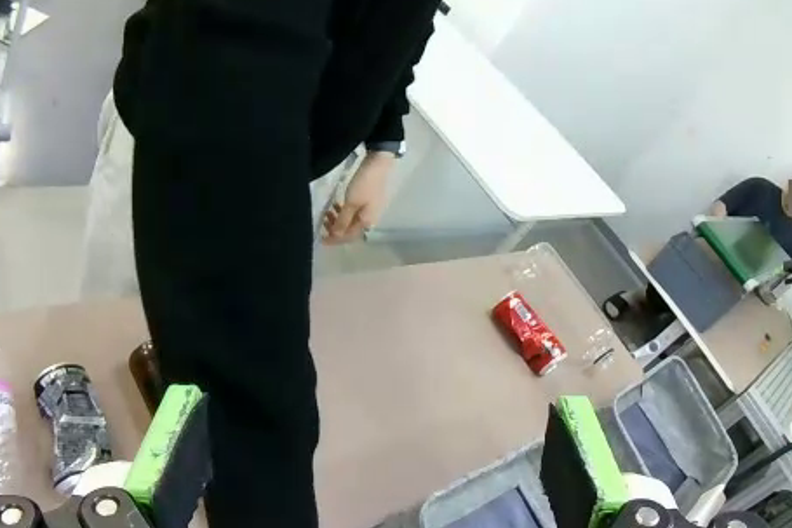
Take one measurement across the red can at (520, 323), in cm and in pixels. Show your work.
Actual size ≈ 12.8 cm
Edge pixels: (501, 299), (554, 366)
Size in the image = sqrt((554 - 501)^2 + (366 - 299)^2) = 85 px
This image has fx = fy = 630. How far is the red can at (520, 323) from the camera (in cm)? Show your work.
Depth = focal length * actual size / size in the image = 630 * 12.8 / 85 = 94.9 cm
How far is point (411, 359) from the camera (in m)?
0.80
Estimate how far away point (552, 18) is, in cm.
263.9
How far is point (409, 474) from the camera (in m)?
0.67
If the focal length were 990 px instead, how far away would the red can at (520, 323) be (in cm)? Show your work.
Depth = focal length * actual size / size in the image = 990 * 12.8 / 85 = 149.1 cm
